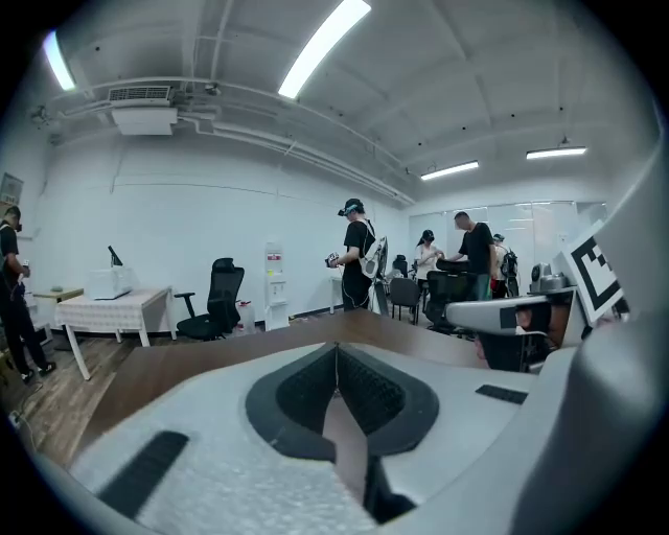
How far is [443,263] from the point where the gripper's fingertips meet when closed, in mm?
1637

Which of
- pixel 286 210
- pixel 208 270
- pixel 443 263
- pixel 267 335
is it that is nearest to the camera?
pixel 267 335

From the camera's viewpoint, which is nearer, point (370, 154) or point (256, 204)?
point (256, 204)

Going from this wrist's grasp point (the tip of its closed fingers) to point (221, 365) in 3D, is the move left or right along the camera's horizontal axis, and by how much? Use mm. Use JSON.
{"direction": "left", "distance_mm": 372}

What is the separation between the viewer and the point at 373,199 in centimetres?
390.2

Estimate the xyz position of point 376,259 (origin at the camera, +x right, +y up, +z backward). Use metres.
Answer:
(0.373, 0.043, -1.375)

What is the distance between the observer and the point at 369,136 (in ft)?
9.46

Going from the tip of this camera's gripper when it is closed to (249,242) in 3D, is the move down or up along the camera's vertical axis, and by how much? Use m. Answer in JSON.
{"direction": "up", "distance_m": 0.373}

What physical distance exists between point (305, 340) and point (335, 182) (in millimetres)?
3274

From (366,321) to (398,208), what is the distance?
4749 mm

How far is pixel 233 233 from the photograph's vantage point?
79.82 inches

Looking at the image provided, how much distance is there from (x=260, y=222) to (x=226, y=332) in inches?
64.72

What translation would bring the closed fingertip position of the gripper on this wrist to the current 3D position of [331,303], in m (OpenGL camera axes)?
(-0.065, -0.717, -2.949)

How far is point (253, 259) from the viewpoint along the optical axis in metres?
2.20

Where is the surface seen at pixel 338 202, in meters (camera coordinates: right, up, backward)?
(0.071, 1.313, -3.193)

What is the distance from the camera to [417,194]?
4.21 meters

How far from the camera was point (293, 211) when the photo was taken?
259.5 cm

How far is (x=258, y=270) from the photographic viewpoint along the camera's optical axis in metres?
2.24

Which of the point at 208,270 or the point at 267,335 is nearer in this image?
the point at 267,335

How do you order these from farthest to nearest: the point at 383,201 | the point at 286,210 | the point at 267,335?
the point at 383,201 → the point at 286,210 → the point at 267,335

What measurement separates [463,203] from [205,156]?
213.89 inches

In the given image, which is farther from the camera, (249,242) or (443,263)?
(249,242)

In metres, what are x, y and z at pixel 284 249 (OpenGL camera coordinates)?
(-0.811, 0.250, -2.500)

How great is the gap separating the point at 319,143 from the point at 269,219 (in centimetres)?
184.3

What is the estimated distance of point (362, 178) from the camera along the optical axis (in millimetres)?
2996

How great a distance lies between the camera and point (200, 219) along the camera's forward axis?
1743mm

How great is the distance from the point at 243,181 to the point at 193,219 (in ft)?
3.04
